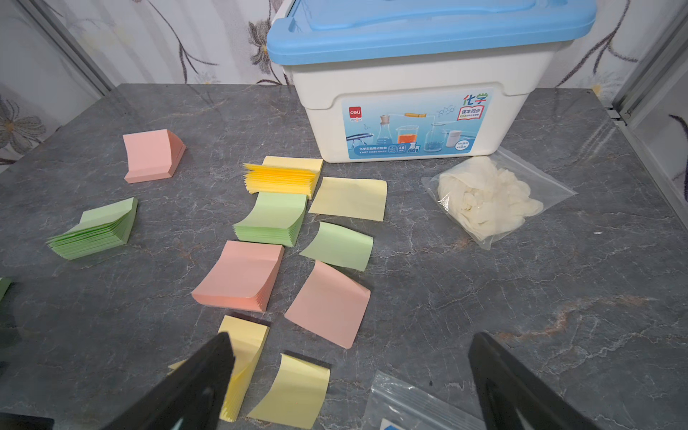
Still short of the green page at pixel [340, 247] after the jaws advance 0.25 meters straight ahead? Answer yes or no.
No.
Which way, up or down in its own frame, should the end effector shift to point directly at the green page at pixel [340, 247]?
down
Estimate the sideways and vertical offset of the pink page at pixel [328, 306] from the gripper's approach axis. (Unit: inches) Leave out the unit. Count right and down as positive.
[-1.0, 4.9]
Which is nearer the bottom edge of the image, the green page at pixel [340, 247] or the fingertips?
The fingertips.
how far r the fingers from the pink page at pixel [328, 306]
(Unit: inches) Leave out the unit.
7.3
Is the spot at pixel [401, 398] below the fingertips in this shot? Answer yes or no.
Yes.
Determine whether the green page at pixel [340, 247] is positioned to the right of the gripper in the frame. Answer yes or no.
No.
